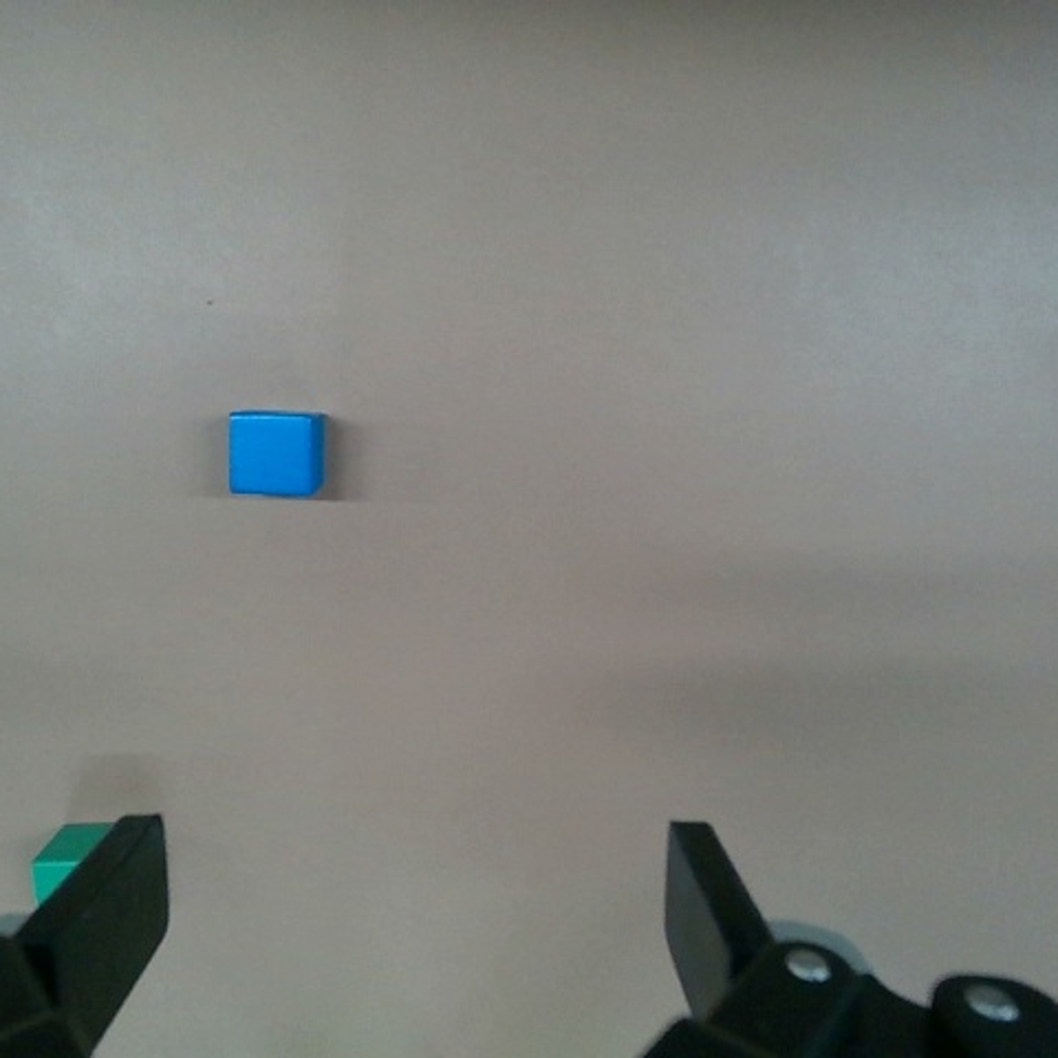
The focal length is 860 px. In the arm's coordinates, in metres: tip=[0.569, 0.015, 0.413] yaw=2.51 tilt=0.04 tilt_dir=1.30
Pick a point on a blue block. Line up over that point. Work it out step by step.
Blue block: at (276, 452)
Where the gripper would land: (451, 528)
Offset right in the image ≈ -0.104 m
Offset up in the image ≈ 0.054 m
Image right, in the arm's axes = (cos(yaw), sin(yaw)) = (cos(2.51), sin(2.51)) = (-0.807, 0.590)
Image up, in the arm's axes = (-sin(yaw), cos(yaw)) = (-0.590, -0.807)
Move = offset right × image right + offset up × image up = -0.104 × (-0.807, 0.590) + 0.054 × (-0.590, -0.807) = (0.052, -0.105) m
Goal = tip + move = (0.569, 0.015) + (0.052, -0.105) = (0.621, -0.090) m
Distance to move = √(0.052² + (-0.105)²) = 0.117 m
Lined up before moving (within 0.02 m)? 0.117 ≥ 0.02, so no
